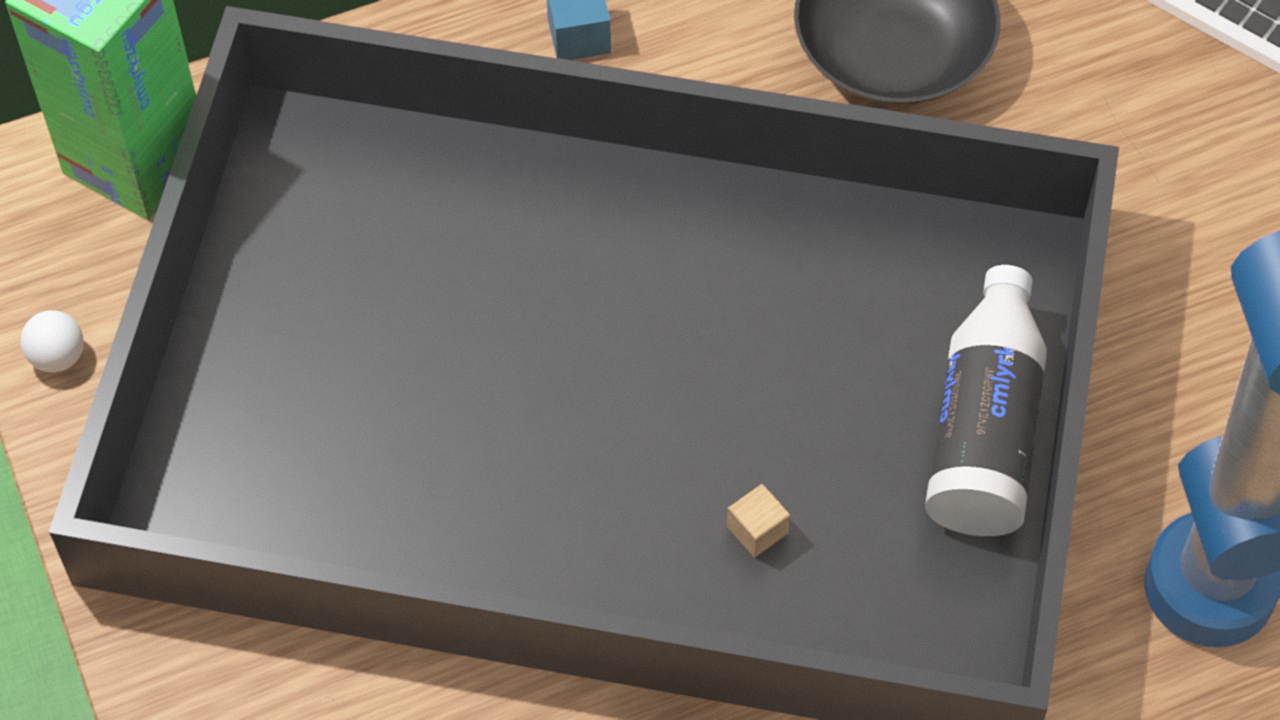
what depth is the ball near (52,341) at
Give it in m.

1.72 meters.

Camera-to-spot at (1104,174) range, in m?

1.74 meters.

The bottle near (989,412) — depth, in m?

1.66 meters.

depth from camera for the bowl near (898,45)
Give it in m.

1.88 meters.

Depth estimate for the box near (109,91), please. Give it in m.

1.68 meters.

How far off is the spot at (264,170) from whoever took this picture, in m?

1.83 meters.

Please report the distance between the lens and the spot at (1179,679). Give it in m.

1.64 meters.

From the ball near (52,341), how far is the bottle near (989,412), in m?

0.60 meters.

